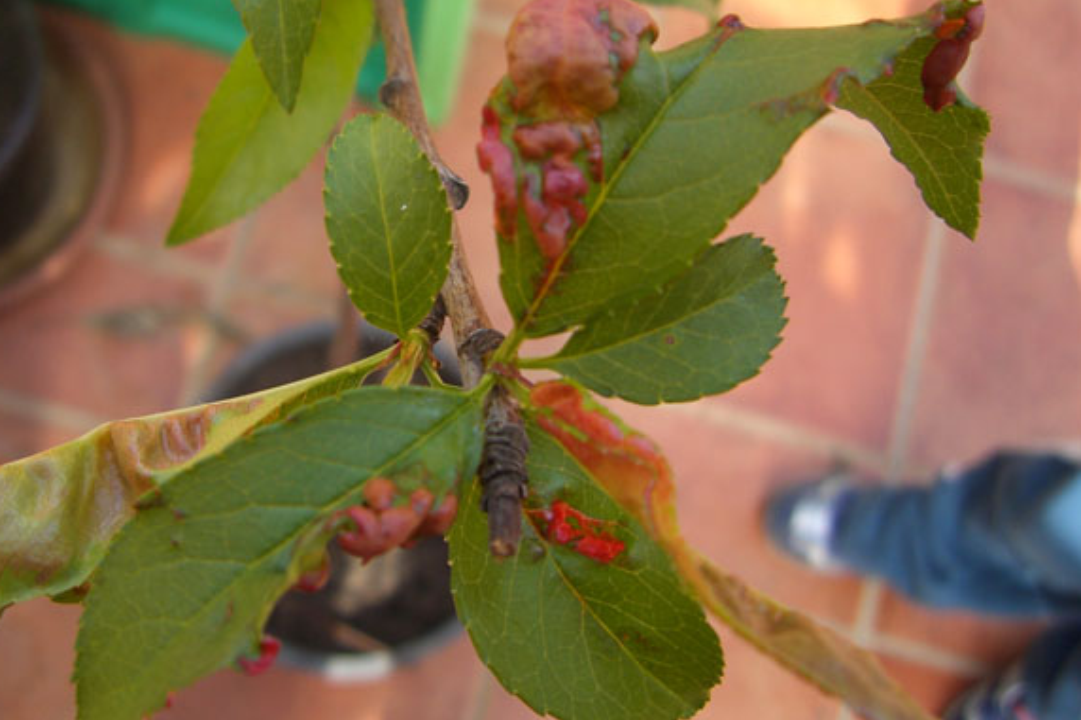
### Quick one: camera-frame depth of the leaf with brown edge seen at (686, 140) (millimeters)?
261 millimeters

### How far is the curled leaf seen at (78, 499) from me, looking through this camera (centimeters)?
26.9 centimeters

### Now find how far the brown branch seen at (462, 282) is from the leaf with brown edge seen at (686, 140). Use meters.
0.049 meters

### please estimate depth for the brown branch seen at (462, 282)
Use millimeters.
282 millimeters

